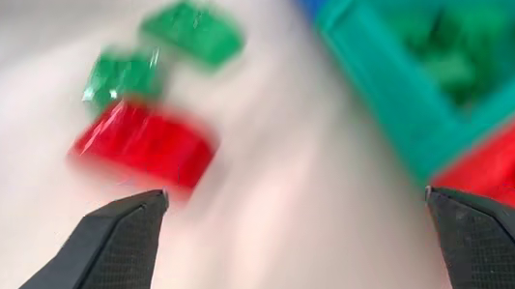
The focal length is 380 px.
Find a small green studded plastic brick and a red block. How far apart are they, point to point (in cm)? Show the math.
Small green studded plastic brick: pixel (190, 25), depth: about 23.0 cm
Red block: pixel (149, 141), depth: about 17.2 cm
Gap across the image: about 7.4 cm
Depth gap = 23.0 - 17.2 = 5.8 cm
Total distance = sqrt(gap across the image^2 + depth gap^2) = sqrt(7.4^2 + 5.8^2) = 9.4 cm
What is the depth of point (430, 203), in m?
0.104
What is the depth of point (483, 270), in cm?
7.7
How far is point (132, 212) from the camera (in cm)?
8.1
